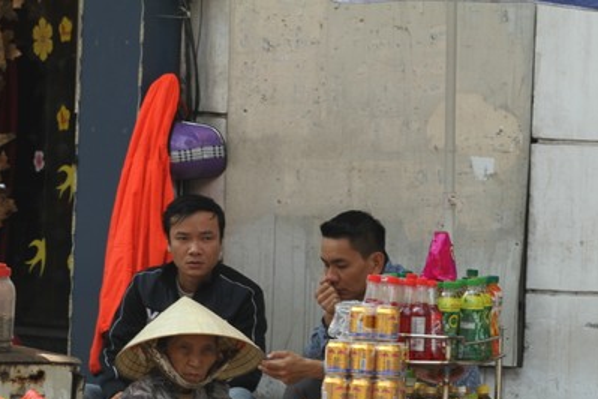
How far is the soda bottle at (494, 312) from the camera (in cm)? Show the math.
Endpoints: (492, 275), (497, 358)
Actual size ~ 32.0 cm
Size in pixels = sqrt((497 - 492)**2 + (358 - 275)**2) = 83 px
Focal length ~ 4350 px
Distance from the camera = focal length * actual size / size in pixels = 4350 * 32.0 / 83 = 1677.1 cm
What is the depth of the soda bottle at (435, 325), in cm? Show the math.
Endpoints: (431, 279), (438, 361)
Actual size ~ 30.2 cm
Size in pixels = sqrt((438 - 431)**2 + (361 - 279)**2) = 82 px
Distance from the camera = focal length * actual size / size in pixels = 4350 * 30.2 / 82 = 1602.1 cm
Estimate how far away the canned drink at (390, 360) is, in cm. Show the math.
Endpoints: (390, 342), (390, 377)
Actual size ~ 12.7 cm
Size in pixels = 377 - 342 = 35 px
Distance from the camera = focal length * actual size / size in pixels = 4350 * 12.7 / 35 = 1578.4 cm
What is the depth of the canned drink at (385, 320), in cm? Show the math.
Endpoints: (387, 304), (387, 341)
Actual size ~ 13.2 cm
Size in pixels = 341 - 304 = 37 px
Distance from the camera = focal length * actual size / size in pixels = 4350 * 13.2 / 37 = 1551.9 cm
